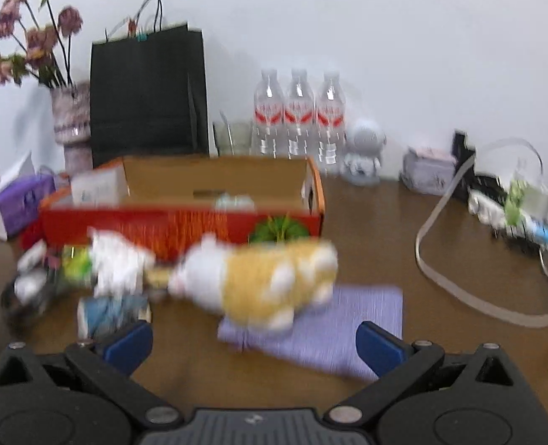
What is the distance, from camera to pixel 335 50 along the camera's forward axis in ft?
1.933

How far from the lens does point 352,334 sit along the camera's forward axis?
226mm

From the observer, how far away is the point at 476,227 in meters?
0.455

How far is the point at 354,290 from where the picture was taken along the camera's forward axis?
27.6 cm

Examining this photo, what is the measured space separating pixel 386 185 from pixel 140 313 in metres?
0.546

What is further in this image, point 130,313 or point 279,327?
point 130,313

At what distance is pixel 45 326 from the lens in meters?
0.219

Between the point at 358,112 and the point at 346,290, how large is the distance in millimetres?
487

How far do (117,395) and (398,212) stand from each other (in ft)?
1.653

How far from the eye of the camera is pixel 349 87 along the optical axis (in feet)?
2.031

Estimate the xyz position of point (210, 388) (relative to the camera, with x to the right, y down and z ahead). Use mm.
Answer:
(-42, 111, 186)

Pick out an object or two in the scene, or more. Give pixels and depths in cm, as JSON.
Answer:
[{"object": "counter", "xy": [401, 249], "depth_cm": 37.3}, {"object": "purple cloth", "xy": [321, 325], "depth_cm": 23.6}, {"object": "small blue roll", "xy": [111, 312], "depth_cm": 22.4}, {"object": "box", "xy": [179, 220], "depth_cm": 29.4}, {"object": "toy cat", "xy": [254, 279], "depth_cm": 20.4}, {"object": "white carton", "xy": [99, 188], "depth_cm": 35.4}]

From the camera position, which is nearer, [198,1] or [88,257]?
[88,257]

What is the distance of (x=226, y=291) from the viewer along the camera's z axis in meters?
0.212

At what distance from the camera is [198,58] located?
0.587 meters

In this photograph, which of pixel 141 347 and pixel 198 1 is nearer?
pixel 141 347

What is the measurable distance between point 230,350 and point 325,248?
0.354ft

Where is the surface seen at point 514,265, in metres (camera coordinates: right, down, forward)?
(0.342, 0.051, 0.342)
